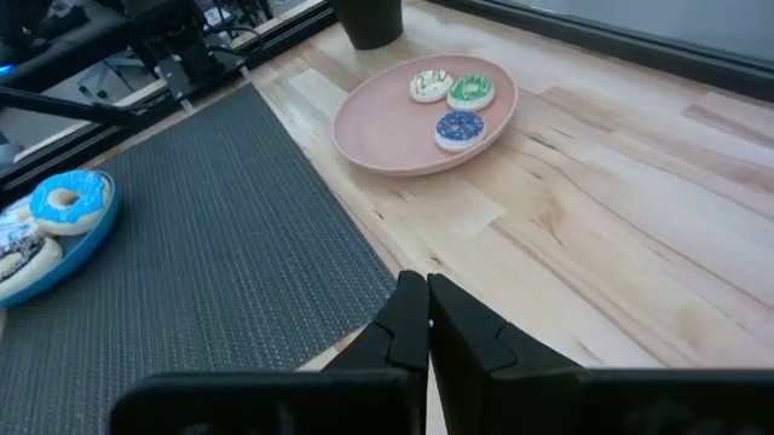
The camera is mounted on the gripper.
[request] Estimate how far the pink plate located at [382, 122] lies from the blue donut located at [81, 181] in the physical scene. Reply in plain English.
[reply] roughly 36.6 cm
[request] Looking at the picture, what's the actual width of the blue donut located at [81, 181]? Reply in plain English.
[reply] It measures about 7.9 cm.
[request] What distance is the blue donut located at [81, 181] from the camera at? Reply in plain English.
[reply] That's 46.3 cm.
